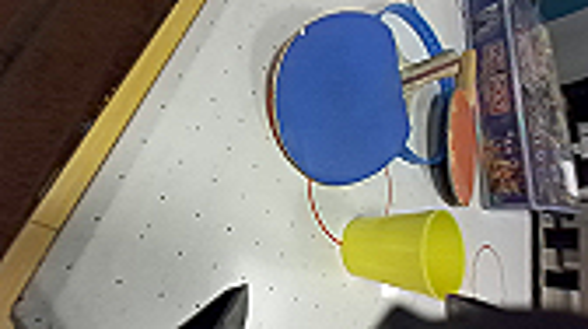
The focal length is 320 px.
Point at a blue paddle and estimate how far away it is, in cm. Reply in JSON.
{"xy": [341, 96], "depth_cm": 29.0}
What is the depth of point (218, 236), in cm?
22.2
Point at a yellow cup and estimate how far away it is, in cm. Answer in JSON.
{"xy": [404, 253], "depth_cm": 24.5}
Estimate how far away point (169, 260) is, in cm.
19.9
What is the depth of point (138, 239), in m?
0.189
